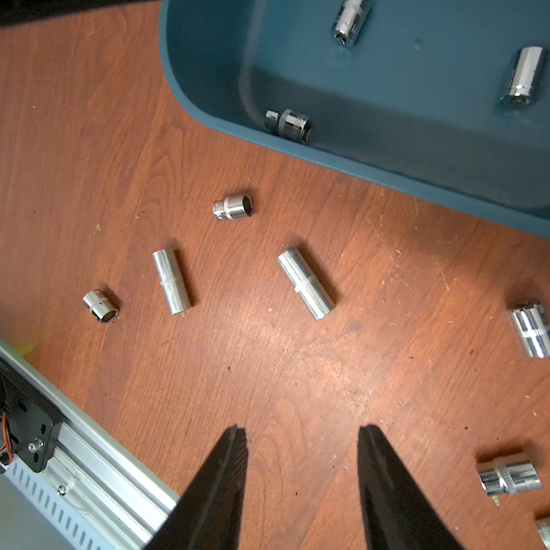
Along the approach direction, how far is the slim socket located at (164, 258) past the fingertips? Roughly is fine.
Close to 6 in.
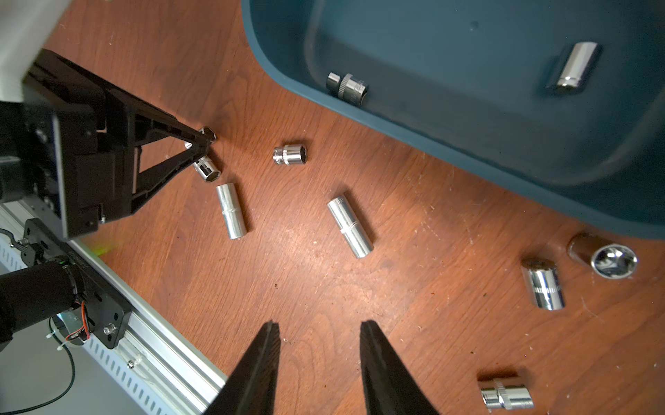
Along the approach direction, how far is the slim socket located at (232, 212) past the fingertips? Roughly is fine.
Close to 5 in.
